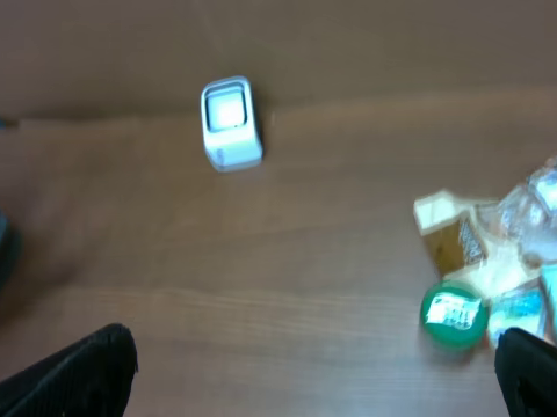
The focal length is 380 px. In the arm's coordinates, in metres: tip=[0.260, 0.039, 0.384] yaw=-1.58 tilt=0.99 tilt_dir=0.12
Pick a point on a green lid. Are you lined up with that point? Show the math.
Green lid: at (454, 314)
Where the gripper would land if lowered vertically: (385, 414)
Offset right in the image ~ 0.080 m
Offset up in the image ~ 0.086 m
Image right, in the arm's axes = (cos(yaw), sin(yaw)) = (cos(-1.58), sin(-1.58)) = (-0.009, -1.000)
Image up, in the arm's axes = (-sin(yaw), cos(yaw)) = (1.000, -0.009)
Move = offset right * image right + offset up * image up = 0.080 * (-0.009, -1.000) + 0.086 * (1.000, -0.009) = (0.085, -0.081) m
Goal = tip + move = (0.260, 0.039) + (0.085, -0.081) = (0.345, -0.042) m
Distance to move = sqrt(0.085**2 + (-0.081)**2) = 0.117 m
Lined up (within 0.02 m)? 0.117 >= 0.02, so no
